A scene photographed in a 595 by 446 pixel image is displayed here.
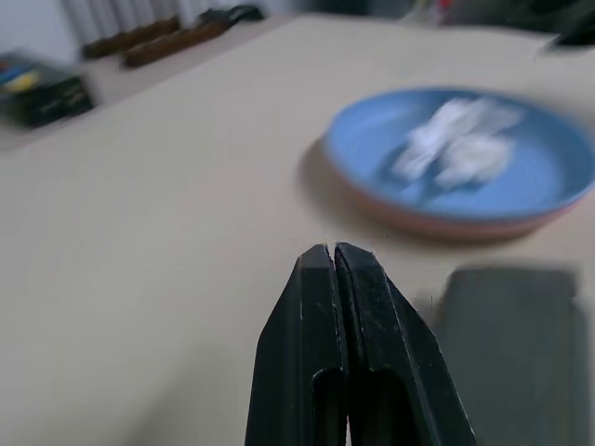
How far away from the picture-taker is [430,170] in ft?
0.916

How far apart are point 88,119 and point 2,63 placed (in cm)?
19.7

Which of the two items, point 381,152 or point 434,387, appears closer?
point 434,387

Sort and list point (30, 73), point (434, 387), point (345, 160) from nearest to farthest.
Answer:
point (434, 387) → point (345, 160) → point (30, 73)

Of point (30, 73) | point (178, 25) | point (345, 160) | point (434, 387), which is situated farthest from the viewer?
point (178, 25)

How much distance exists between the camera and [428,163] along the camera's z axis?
0.924 feet

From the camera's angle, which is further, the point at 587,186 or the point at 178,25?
the point at 178,25

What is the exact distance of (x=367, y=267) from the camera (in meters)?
0.077

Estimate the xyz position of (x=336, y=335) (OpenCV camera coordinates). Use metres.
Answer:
(0.007, 0.019, 0.063)

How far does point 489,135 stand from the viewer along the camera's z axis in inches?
11.94

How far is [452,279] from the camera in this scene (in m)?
0.186

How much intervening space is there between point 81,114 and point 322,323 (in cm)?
50.2

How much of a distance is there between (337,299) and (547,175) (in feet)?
0.872

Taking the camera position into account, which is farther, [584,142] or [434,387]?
[584,142]

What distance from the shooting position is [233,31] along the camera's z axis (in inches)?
29.56

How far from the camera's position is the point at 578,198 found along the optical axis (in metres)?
0.228

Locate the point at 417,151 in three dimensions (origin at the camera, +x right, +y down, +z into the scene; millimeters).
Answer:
(93, -57, 284)

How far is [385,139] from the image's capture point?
1.054ft

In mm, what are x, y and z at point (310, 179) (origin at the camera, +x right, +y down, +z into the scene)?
(10, -37, 300)

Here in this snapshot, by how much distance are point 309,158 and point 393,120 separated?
9.3 cm

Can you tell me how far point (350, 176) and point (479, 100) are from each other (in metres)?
0.161

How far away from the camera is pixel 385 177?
0.281 metres
